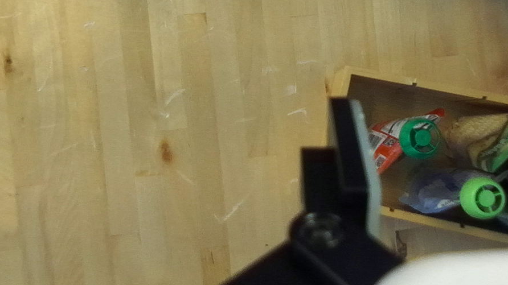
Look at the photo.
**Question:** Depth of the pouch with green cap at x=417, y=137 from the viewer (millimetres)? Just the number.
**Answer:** 580

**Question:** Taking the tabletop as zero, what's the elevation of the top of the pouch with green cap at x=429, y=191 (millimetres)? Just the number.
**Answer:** 120

